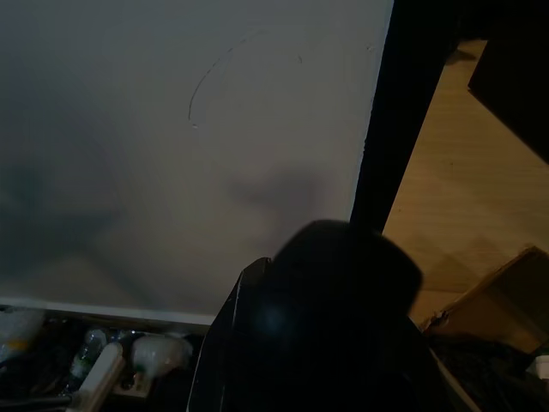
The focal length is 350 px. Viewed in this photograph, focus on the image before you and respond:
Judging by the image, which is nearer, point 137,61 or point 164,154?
point 137,61

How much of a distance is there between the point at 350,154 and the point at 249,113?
8.1 centimetres

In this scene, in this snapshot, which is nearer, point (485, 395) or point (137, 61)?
point (137, 61)

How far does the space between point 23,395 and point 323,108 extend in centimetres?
77.7

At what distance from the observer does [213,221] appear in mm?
350

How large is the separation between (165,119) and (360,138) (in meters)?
0.140

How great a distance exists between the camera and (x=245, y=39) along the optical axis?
193 millimetres

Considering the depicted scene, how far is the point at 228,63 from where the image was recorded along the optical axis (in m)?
0.207

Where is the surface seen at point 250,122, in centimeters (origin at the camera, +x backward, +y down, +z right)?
(-24.3, -5.7, -1.6)

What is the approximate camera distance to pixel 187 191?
31.5cm

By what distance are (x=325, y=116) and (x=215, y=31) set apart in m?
0.087

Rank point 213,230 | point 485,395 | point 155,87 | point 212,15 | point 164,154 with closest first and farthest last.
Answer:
point 212,15 < point 155,87 < point 164,154 < point 213,230 < point 485,395

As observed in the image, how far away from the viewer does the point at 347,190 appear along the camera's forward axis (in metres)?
0.295

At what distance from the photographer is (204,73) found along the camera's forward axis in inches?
8.43

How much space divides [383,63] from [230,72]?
91mm

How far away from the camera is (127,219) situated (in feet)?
1.190

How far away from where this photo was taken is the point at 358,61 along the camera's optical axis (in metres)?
0.199

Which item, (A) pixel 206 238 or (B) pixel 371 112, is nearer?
(B) pixel 371 112

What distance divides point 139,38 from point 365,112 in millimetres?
145

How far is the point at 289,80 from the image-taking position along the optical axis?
21.2 centimetres

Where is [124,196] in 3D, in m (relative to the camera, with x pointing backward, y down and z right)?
(-0.330, -0.006, -0.141)

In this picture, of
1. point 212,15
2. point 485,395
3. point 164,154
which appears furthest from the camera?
point 485,395

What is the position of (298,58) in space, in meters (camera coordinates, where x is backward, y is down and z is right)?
(-0.200, -0.084, 0.015)
